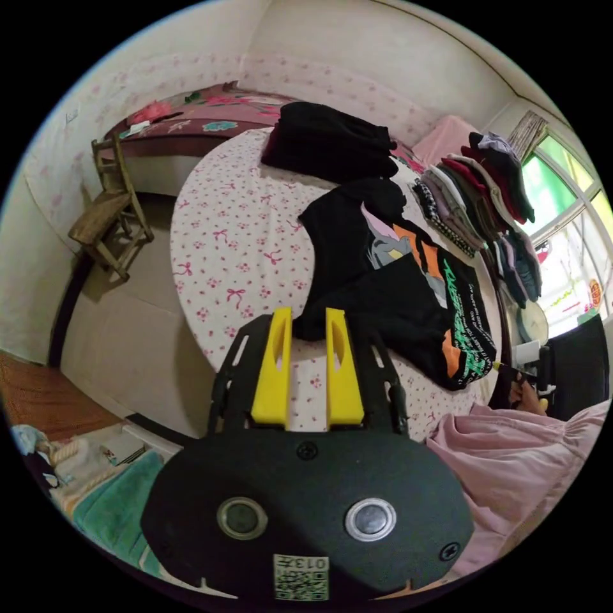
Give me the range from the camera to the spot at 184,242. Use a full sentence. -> The spot at 184,242 has a depth from the camera of 234 millimeters.
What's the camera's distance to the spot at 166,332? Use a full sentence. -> The estimated depth of the spot at 166,332 from the camera is 826 millimeters.
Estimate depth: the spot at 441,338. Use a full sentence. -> The spot at 441,338 sits 306 millimeters from the camera.
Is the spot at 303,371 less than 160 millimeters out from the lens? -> no
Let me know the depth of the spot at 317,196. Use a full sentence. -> Looking through the camera, the spot at 317,196 is about 360 millimeters away.
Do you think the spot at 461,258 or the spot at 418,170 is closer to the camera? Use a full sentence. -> Depth-wise, of the spot at 461,258 and the spot at 418,170, the nearer is the spot at 461,258.
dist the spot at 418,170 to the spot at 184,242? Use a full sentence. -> The distance separating the spot at 418,170 and the spot at 184,242 is roughly 1831 millimeters.
